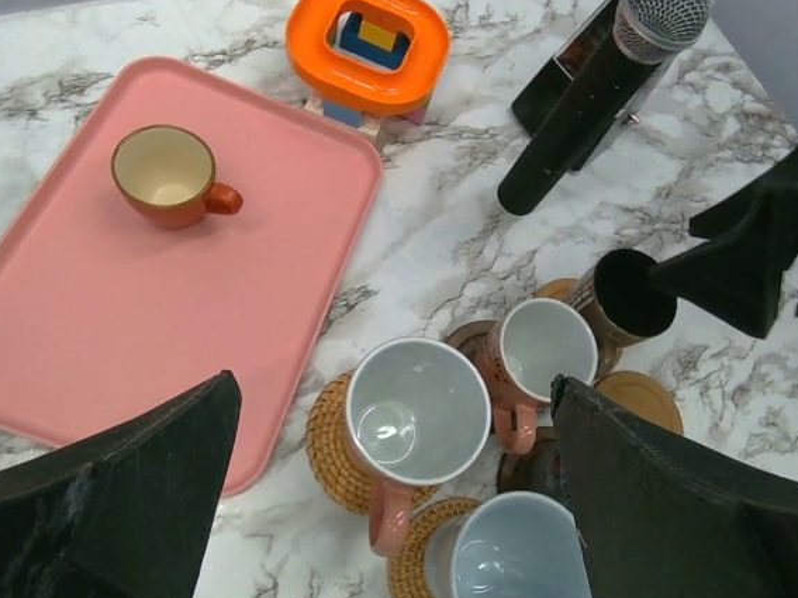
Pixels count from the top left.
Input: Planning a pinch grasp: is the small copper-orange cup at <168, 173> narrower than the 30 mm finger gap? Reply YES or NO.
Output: NO
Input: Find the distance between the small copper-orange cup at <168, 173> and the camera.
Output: 368 mm
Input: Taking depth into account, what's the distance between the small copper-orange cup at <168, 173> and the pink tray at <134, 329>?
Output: 109 mm
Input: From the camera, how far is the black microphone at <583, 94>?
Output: 369 mm
